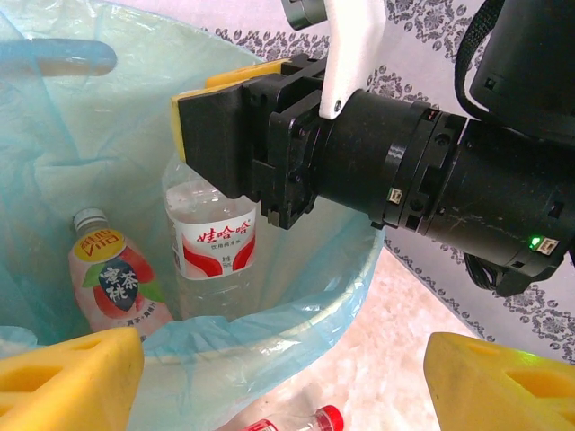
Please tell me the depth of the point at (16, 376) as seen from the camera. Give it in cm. Approximately 7.0 centimetres.
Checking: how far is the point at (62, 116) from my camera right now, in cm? Approximately 27.6 centimetres.
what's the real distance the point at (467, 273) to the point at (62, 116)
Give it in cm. Approximately 67.4 centimetres.
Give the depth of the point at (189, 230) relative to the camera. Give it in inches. Approximately 8.8 inches.
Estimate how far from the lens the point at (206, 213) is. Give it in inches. Approximately 8.7 inches.
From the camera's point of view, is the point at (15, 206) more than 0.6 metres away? No.
